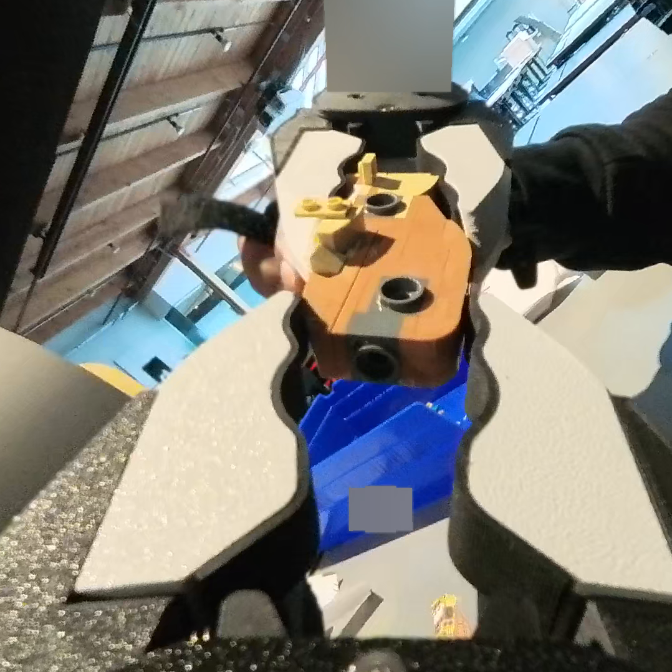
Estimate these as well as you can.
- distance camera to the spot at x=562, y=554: 62 mm.
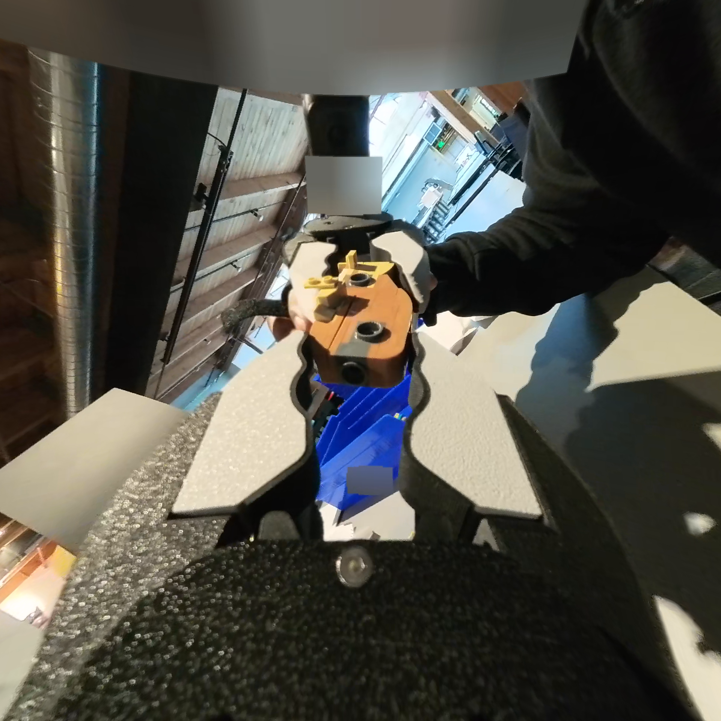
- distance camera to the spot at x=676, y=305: 275 mm.
